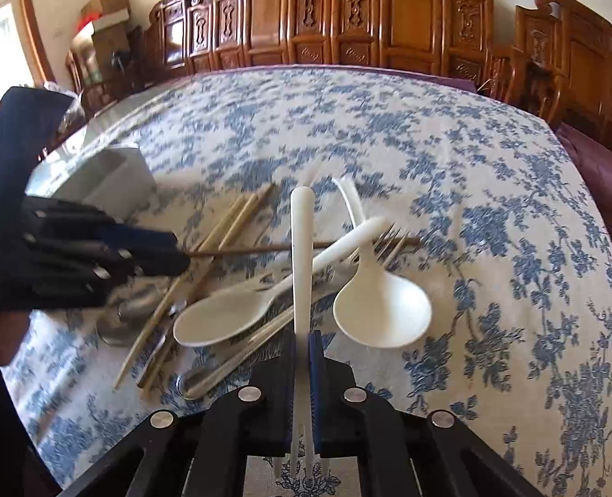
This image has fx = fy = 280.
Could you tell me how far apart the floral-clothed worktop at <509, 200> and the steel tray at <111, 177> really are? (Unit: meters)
0.404 metres

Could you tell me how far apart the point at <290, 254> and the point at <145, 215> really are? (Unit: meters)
0.173 metres

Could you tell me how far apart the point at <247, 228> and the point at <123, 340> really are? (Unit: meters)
0.134 metres

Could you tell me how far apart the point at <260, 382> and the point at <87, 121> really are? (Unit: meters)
2.080 metres

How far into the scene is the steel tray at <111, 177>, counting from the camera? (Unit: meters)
0.231 metres

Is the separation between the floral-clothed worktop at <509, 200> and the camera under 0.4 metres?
Yep

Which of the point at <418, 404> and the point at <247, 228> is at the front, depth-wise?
The point at <418, 404>

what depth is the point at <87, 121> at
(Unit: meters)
1.300 metres

